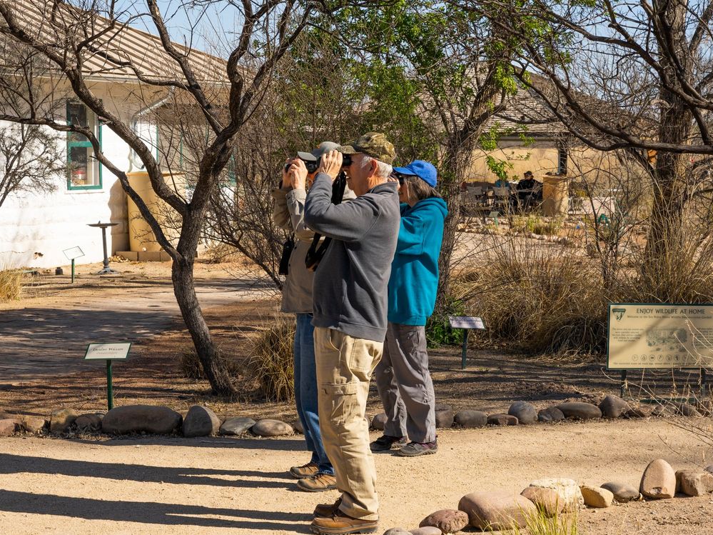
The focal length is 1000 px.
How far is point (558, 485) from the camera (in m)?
5.000
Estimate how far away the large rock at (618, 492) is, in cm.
521.9
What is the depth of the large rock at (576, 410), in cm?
736.7
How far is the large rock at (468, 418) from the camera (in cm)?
716.6
